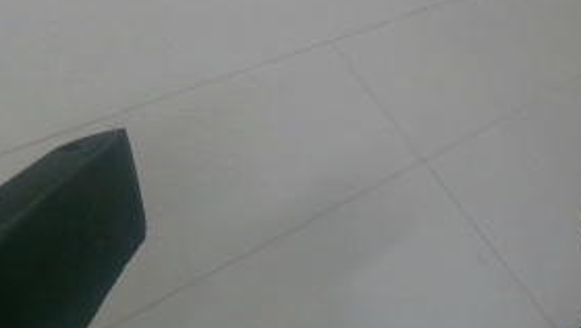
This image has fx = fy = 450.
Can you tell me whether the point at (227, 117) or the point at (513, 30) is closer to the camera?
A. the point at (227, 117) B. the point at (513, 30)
A
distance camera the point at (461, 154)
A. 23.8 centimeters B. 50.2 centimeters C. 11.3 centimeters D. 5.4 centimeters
A
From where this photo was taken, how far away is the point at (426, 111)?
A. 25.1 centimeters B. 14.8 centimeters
A
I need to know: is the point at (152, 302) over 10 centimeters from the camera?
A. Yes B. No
A
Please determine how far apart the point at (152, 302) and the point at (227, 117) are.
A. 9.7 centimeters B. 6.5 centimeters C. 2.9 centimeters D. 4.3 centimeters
A
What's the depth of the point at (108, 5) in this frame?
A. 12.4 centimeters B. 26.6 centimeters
B
